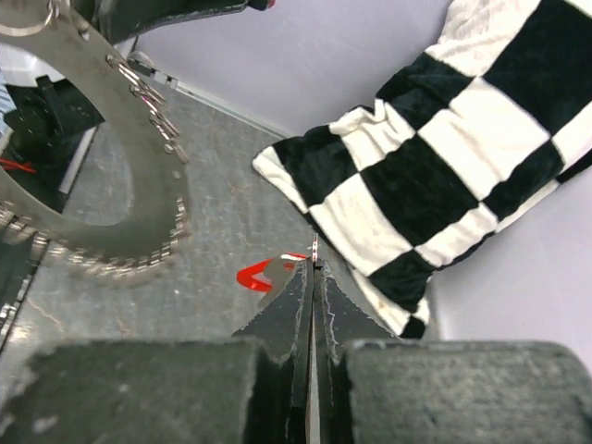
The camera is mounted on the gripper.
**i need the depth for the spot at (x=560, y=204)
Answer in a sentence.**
It's 70.3 centimeters away.

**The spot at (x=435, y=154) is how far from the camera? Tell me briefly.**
About 62.3 centimeters from the camera.

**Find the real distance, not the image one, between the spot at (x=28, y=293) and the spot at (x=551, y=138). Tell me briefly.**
approx 74.1 centimeters

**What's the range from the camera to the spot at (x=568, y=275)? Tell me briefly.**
Around 65.4 centimeters.

